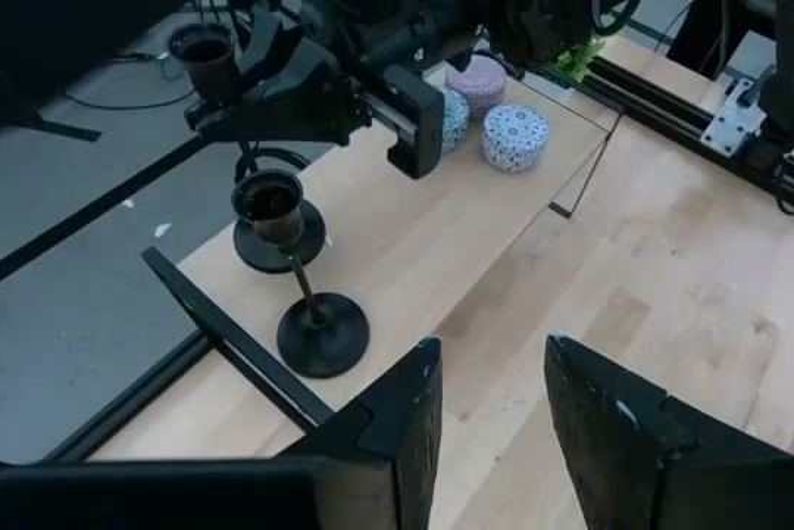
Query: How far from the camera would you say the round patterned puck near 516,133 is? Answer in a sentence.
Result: The camera depth at the round patterned puck near 516,133 is 0.437 m.
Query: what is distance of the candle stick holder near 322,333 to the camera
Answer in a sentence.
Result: The camera sees the candle stick holder near 322,333 at a depth of 0.347 m.
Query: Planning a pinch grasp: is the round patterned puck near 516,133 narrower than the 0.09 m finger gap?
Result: Yes
